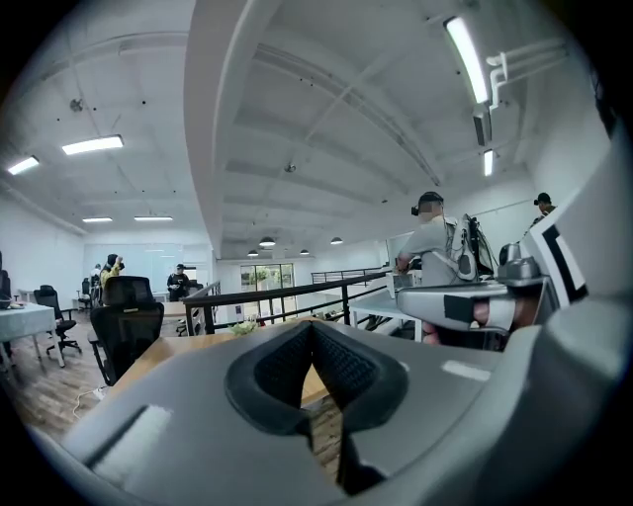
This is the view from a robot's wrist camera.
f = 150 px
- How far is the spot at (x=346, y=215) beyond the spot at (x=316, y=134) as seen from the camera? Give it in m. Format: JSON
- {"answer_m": 4.37}
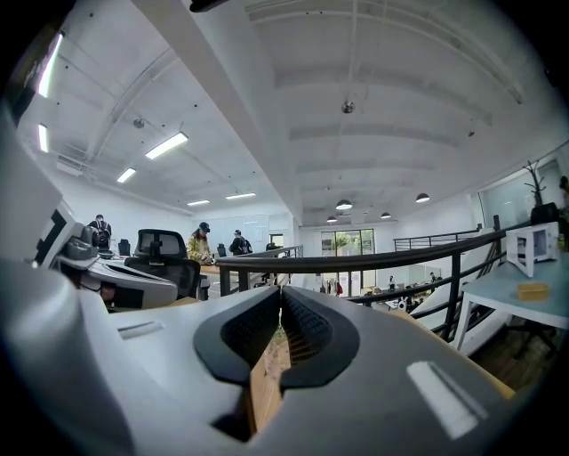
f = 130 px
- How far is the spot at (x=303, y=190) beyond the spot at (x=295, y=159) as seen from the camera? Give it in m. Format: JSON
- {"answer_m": 1.75}
